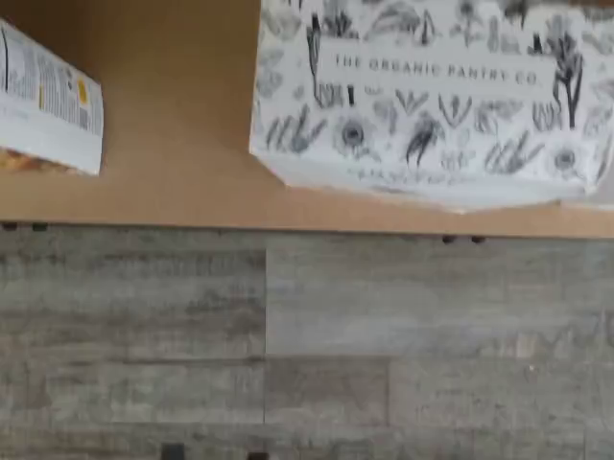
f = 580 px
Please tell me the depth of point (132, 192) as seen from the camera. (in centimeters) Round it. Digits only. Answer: 38
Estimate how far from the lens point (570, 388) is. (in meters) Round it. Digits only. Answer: 0.45
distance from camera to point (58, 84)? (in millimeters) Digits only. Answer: 310
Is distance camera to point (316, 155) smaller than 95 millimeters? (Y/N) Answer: N.
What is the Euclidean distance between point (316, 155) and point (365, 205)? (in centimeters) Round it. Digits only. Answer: 18
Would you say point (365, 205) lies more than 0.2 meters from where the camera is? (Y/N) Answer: Y.
